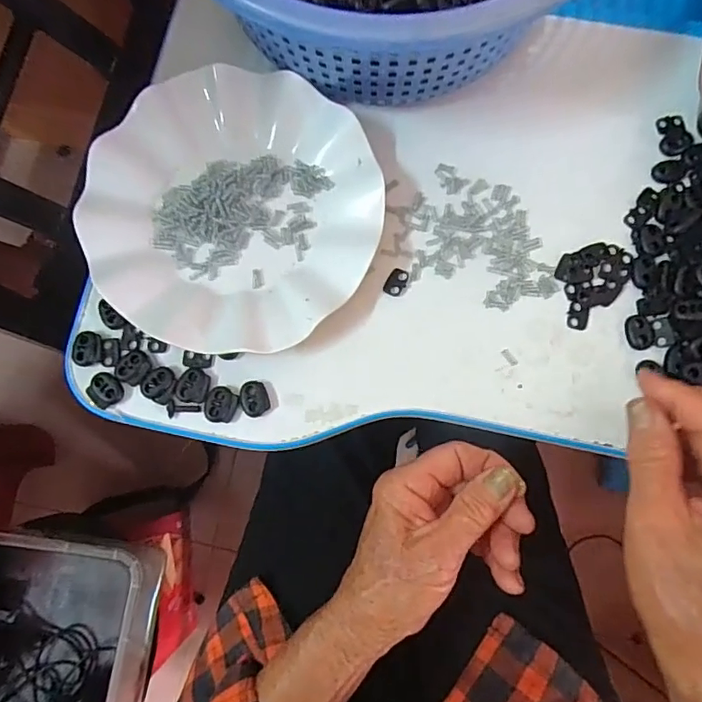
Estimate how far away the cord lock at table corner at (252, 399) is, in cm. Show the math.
Edge pixels: (254, 380), (254, 418)
Physical size ~ 2.2 cm
Apparent size = 418 - 380 = 38 px
Focal length ~ 520 px
Depth = focal length * physical size / apparent size = 520 * 2.2 / 38 = 30.1 cm
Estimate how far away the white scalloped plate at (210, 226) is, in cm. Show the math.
Edge pixels: (72, 213), (385, 211)
Physical size ~ 19.5 cm
Apparent size = sqrt((385 - 72)**2 + (213 - 211)**2) = 313 px
Depth = focal length * physical size / apparent size = 520 * 19.5 / 313 = 32.4 cm
